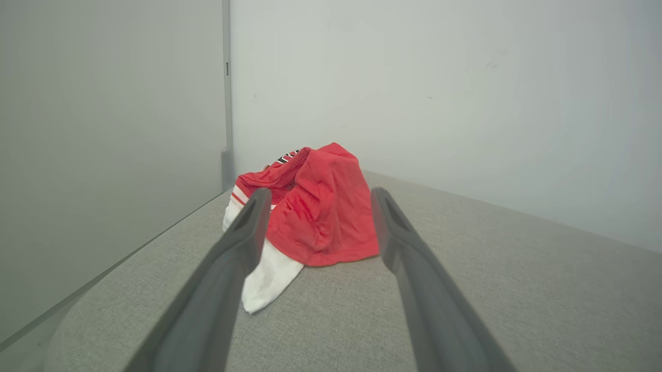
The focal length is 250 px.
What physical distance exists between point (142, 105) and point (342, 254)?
597mm

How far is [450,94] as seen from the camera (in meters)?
0.597

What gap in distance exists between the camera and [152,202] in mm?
682

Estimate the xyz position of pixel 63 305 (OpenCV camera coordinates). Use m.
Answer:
(-0.572, 0.275, 0.510)

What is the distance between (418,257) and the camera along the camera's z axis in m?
0.070

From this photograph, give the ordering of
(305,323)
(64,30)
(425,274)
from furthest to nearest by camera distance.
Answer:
(64,30) > (305,323) > (425,274)

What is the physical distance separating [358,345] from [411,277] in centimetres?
19.4

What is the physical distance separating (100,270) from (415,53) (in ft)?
3.015

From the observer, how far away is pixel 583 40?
1.548 feet

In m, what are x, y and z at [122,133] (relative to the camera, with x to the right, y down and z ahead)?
(-0.465, -0.103, 0.557)

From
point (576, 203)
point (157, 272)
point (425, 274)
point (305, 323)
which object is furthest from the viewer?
point (576, 203)

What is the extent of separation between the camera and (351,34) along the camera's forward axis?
0.630 meters

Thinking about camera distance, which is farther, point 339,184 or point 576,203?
point 576,203

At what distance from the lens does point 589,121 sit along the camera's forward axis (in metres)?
0.514

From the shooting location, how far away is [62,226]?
19.22 inches

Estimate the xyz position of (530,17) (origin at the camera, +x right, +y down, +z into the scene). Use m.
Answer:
(0.415, -0.332, 0.491)

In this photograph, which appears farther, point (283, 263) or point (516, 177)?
point (516, 177)

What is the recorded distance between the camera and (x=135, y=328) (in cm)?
22.4

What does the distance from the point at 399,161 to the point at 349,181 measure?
427 millimetres

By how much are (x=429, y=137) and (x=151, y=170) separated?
72.9 cm

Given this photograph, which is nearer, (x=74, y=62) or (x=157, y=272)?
(x=157, y=272)

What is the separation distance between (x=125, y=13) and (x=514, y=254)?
2.708ft

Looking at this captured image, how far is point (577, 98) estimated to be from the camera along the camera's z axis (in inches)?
20.01
